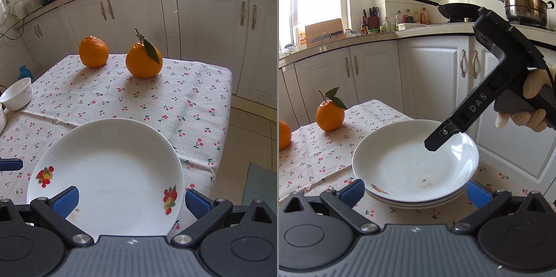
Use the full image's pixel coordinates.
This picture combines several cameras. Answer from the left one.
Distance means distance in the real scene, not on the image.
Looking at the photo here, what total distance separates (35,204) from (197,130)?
238mm

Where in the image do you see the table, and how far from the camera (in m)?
[196, 102], 0.301 m

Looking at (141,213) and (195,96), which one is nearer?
(141,213)

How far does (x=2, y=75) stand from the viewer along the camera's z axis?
1.313 m

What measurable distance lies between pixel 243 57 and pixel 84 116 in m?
0.917

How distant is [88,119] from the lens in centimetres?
30.6

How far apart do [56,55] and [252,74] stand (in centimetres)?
164.9

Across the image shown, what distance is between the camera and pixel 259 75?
30.24 inches

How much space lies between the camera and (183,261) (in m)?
0.041

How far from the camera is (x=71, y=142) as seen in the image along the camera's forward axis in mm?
213

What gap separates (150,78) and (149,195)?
0.278m

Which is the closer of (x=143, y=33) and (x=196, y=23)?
(x=196, y=23)

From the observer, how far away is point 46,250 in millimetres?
42

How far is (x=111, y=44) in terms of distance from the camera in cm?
110.3

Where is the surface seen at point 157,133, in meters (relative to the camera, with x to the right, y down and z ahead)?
(0.020, -0.006, 0.186)

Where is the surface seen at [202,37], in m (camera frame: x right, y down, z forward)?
(0.359, -0.570, 0.796)

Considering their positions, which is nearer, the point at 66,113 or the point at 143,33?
the point at 66,113

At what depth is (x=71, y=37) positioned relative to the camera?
116.8 cm

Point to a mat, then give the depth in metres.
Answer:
(262,189), 0.656 metres
